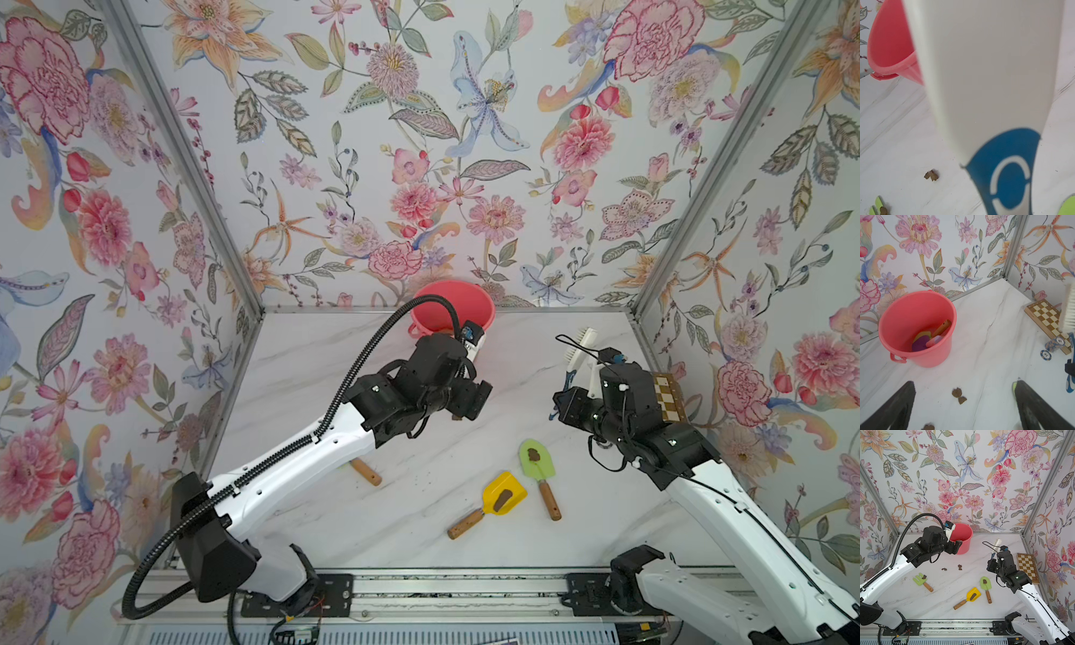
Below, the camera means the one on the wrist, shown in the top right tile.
- point (867, 185) camera range (centimetres): 58.8
- far object point (967, 210) vs point (1038, 135): point (967, 210)
- point (886, 109) depth (from camera) (centimetres): 66.6
- point (878, 104) distance from point (867, 185) (centimetres): 23.3
